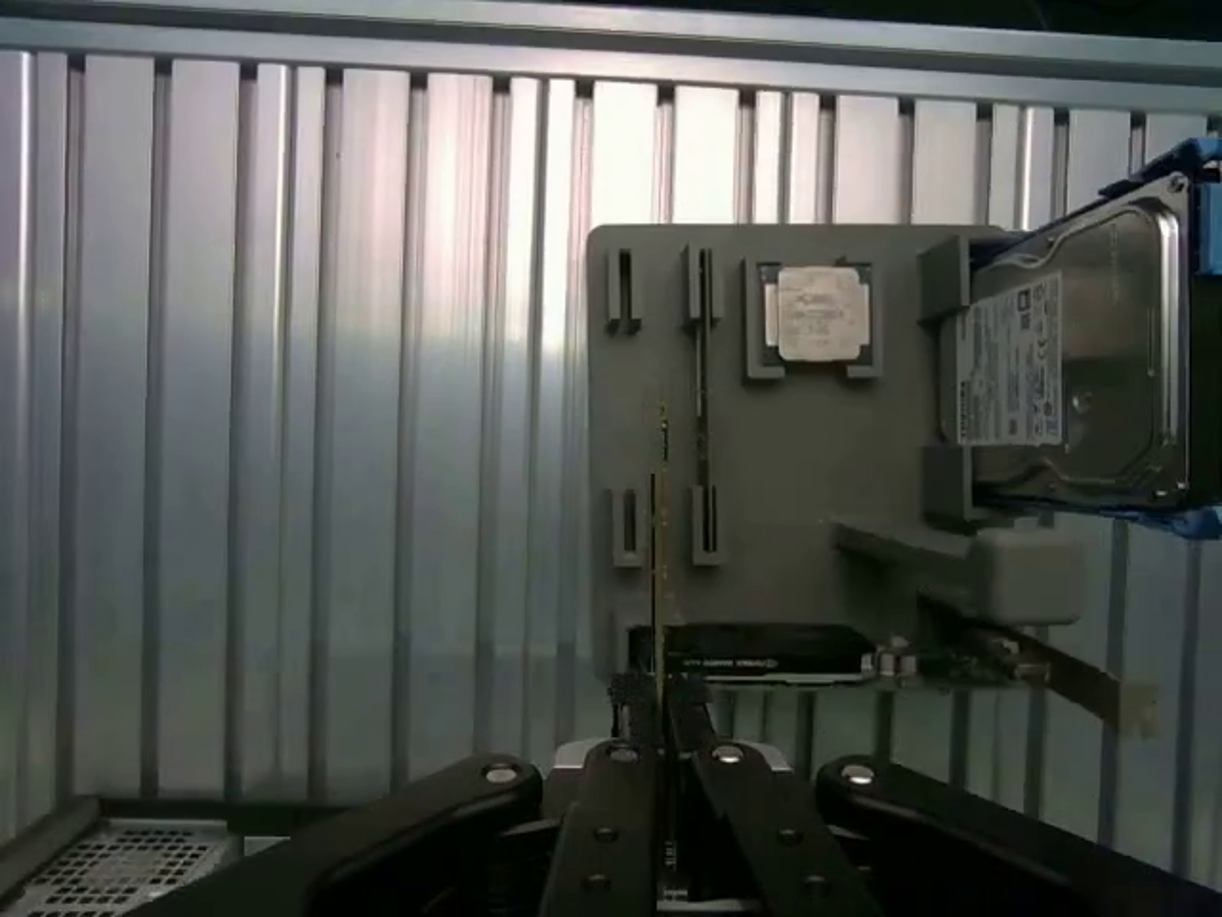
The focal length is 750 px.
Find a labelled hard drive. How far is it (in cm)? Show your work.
Location: (1079, 362)
Edges: (1080, 213), (1080, 507)
Size in pixels = 507 − 213 = 294 px
Physical size ≈ 10.2 cm
Depth = focal length × physical size ÷ size in pixels = 750 × 10.2 ÷ 294 = 26.0 cm
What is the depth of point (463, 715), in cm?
35.7
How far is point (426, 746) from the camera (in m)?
0.357
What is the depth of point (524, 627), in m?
0.359
